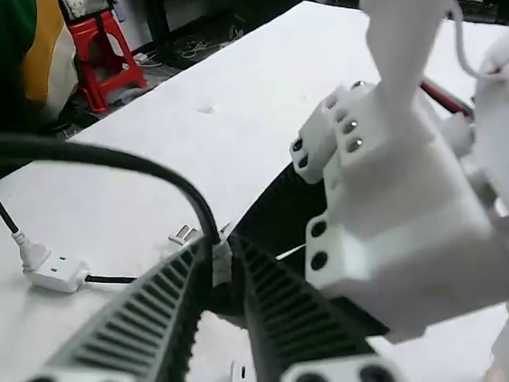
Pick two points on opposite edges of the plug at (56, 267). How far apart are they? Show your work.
Physical size ≈ 2.9 cm
Endpoints: (52, 288), (60, 254)
Size in pixels = √((60 − 52)² + (288 − 254)²) = 35 px
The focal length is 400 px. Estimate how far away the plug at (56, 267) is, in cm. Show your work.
Distance from the camera = focal length × physical size ÷ size in pixels = 400 × 2.9 ÷ 35 = 33.1 cm
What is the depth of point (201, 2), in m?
2.282
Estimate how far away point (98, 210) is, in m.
0.413
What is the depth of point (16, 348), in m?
0.312
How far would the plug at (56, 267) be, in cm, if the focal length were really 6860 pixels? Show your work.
Distance from the camera = focal length × physical size ÷ size in pixels = 6860 × 2.9 ÷ 35 = 568.4 cm
